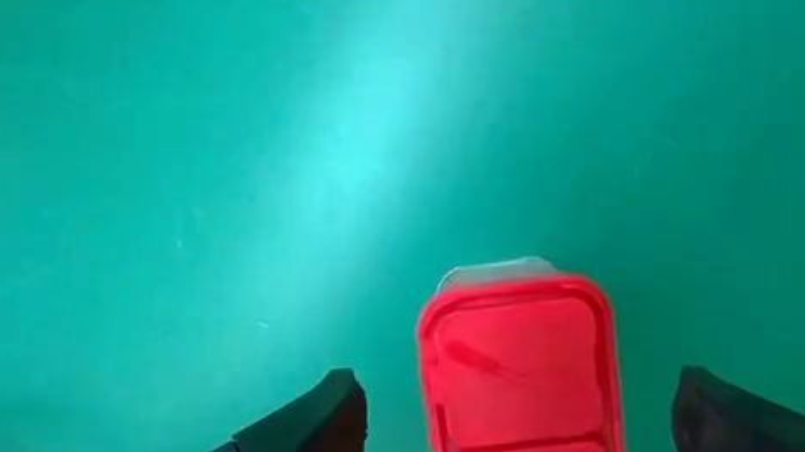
what in-plane offset gets the end effector aligned with the red paprika tin at pixel (523, 413) in the wrist cam view
Reply in plain English. Needs 0.5 cm to the right and 2.0 cm down to point at the red paprika tin at pixel (523, 413).
How far away along the pointing direction is the red paprika tin at pixel (523, 413) from the gripper fingertips? Tell me briefly. About 2.7 cm.
